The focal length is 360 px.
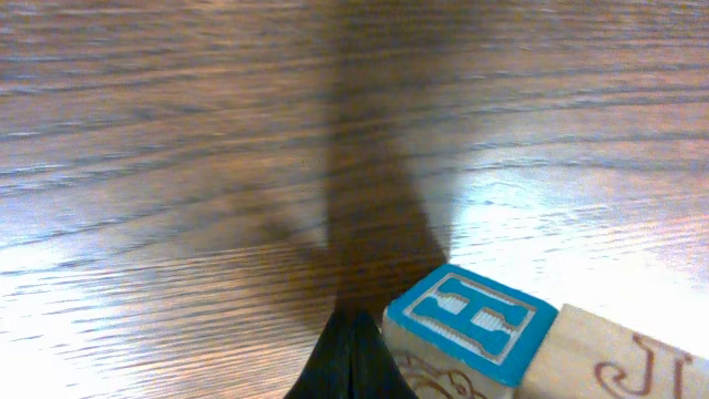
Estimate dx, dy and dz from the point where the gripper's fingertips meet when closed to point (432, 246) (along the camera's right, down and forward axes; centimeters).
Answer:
(2.2, -2.1, 0.2)

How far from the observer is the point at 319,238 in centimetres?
8.7

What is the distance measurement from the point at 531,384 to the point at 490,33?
74mm

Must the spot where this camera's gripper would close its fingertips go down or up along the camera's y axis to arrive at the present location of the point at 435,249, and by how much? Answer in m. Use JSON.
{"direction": "up", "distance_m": 0.020}

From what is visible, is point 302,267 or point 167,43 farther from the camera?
point 302,267

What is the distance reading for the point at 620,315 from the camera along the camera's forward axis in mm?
134

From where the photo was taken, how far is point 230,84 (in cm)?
7.0

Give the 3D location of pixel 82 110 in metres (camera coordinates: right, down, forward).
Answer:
(-0.050, -0.016, 0.065)

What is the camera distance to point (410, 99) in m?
0.082

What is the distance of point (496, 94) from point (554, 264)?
60 millimetres

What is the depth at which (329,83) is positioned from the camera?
75mm

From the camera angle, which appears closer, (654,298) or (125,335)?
(125,335)

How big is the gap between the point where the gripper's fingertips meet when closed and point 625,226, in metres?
0.096

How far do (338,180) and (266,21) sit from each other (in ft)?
0.116

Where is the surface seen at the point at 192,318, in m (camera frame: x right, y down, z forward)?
(-0.039, 0.028, 0.084)

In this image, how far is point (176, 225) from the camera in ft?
0.250

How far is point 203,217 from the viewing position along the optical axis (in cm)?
7.7

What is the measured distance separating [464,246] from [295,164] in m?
0.053

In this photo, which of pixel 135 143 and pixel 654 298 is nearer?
pixel 135 143

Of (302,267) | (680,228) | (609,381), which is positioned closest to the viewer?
(609,381)

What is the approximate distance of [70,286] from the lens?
0.074 m

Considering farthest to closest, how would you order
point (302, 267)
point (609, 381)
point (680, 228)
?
point (680, 228)
point (302, 267)
point (609, 381)

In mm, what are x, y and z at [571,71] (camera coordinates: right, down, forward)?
(55, -33, 91)

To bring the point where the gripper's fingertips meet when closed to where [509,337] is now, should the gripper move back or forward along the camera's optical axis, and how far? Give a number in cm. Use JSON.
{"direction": "back", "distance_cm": 2.0}

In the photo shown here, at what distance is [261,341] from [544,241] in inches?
3.40

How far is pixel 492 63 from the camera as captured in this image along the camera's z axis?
0.277 ft

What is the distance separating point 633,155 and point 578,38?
4.3cm
